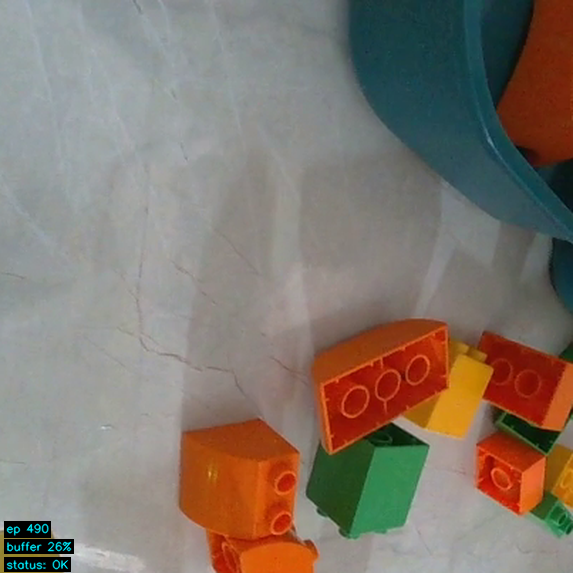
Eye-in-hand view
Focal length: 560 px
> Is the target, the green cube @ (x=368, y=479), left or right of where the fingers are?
right
